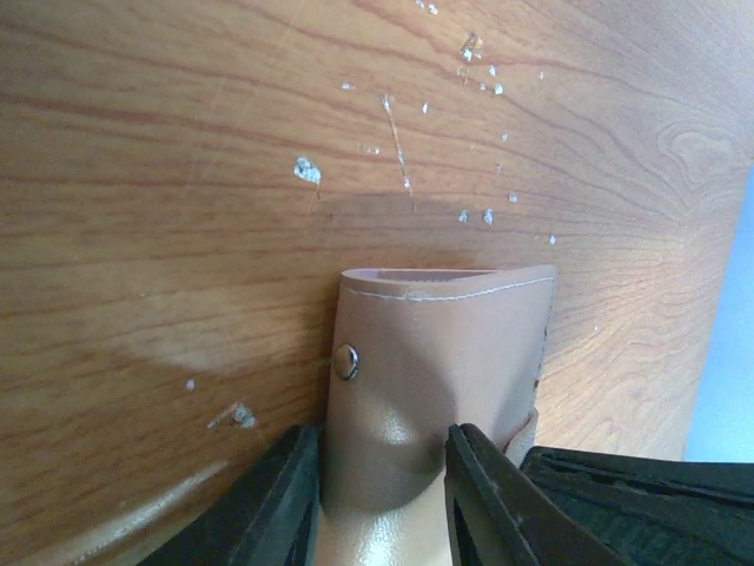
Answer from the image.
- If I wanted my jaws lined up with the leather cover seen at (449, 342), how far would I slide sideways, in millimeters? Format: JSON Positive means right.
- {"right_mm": 13}
